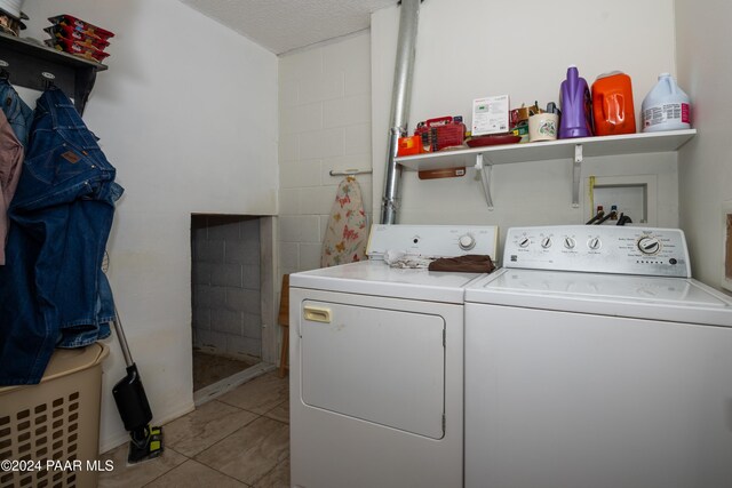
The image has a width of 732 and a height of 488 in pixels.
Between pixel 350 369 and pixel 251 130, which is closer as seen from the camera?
pixel 350 369

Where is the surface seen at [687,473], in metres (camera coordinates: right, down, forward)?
(0.75, 0.54, 0.85)

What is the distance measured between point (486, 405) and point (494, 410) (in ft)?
0.08

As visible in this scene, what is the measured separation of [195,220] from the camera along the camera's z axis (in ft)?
10.5

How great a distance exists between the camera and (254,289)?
114 inches

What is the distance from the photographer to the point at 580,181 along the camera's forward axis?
1.67 m

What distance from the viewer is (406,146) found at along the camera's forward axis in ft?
6.05

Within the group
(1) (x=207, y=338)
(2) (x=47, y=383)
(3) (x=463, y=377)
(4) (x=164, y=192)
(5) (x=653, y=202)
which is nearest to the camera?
(3) (x=463, y=377)

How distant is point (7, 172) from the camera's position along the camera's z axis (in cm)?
128

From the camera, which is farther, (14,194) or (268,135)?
(268,135)

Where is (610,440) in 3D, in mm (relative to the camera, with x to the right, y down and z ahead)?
(611, 492, 908)

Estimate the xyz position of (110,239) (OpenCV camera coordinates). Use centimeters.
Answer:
(-125, -2, 178)

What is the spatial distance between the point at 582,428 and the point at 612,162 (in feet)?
3.99

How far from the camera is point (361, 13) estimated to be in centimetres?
220

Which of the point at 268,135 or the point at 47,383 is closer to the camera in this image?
the point at 47,383

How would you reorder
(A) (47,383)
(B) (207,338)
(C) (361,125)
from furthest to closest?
(B) (207,338) → (C) (361,125) → (A) (47,383)

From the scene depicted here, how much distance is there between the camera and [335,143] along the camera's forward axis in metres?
2.52

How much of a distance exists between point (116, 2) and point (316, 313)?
1.87 metres

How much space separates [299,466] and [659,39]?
2.29 metres

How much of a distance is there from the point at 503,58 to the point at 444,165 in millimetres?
594

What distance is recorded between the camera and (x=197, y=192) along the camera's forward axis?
219cm

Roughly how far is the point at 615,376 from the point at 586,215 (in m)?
0.98

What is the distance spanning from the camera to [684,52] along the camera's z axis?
54.8 inches
